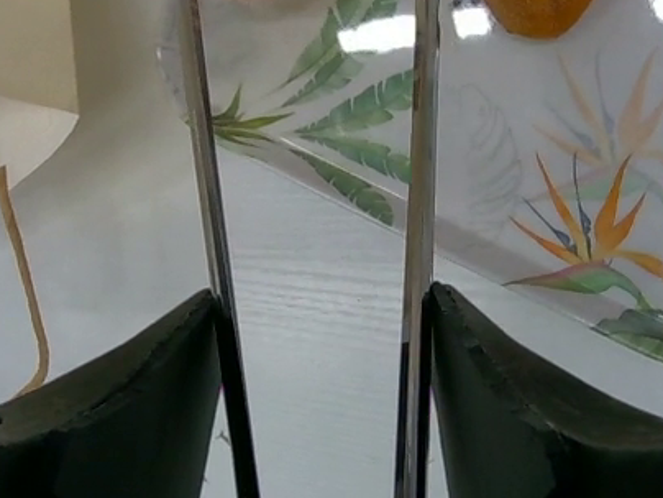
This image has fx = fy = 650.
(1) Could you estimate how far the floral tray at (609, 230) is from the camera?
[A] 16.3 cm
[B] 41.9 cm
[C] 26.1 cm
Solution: [C]
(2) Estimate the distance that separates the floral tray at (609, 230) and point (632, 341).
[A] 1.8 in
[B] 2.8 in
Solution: [A]
